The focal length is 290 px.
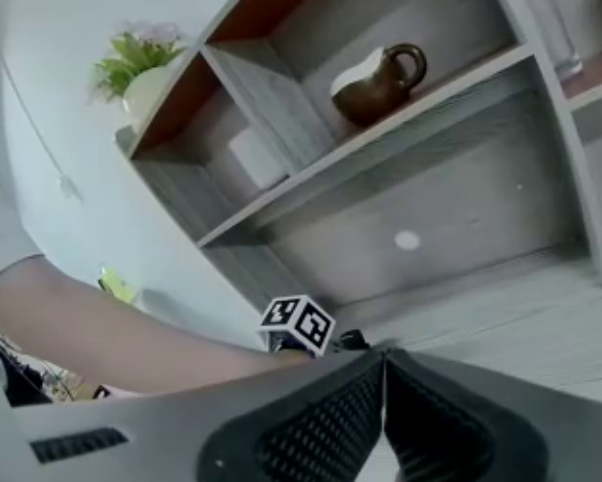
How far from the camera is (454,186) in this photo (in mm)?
410

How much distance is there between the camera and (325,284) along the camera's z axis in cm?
70.6

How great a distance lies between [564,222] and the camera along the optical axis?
342 millimetres

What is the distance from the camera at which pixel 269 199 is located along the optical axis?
0.436 meters

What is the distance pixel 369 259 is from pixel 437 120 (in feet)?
1.057

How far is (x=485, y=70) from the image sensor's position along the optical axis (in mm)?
200

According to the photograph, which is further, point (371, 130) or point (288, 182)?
point (288, 182)

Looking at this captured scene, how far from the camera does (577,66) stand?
193 mm

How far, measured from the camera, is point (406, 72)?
304 millimetres

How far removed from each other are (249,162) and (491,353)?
0.448 m

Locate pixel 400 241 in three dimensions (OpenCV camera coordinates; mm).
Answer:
(185, 4, 529)

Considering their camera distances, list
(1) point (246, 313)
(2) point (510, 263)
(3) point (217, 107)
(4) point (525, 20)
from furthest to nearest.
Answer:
(1) point (246, 313)
(3) point (217, 107)
(2) point (510, 263)
(4) point (525, 20)

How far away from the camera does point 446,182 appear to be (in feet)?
1.357

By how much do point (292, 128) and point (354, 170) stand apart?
0.131 m

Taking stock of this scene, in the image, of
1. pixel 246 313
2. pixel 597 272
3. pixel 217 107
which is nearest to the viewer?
pixel 597 272

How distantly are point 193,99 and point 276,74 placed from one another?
6.61 inches

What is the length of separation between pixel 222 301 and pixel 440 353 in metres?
0.873

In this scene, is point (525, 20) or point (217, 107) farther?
point (217, 107)

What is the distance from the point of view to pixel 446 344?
411 millimetres

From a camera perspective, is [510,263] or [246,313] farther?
[246,313]

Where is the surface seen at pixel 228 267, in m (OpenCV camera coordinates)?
(-0.148, 0.053, 0.619)

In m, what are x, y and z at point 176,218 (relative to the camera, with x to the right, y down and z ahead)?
(-0.241, -0.039, 0.574)

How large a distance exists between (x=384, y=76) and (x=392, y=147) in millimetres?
137
